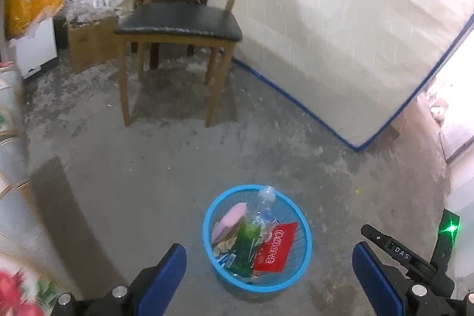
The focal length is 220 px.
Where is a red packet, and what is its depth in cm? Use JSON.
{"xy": [276, 249], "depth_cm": 51.5}
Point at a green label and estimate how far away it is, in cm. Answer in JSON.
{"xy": [251, 235], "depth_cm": 49.1}
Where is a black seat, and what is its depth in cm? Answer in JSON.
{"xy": [179, 28], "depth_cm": 48.3}
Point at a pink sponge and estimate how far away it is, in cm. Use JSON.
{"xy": [227, 222], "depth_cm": 48.2}
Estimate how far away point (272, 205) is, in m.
0.52
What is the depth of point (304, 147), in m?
1.01
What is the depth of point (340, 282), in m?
0.71
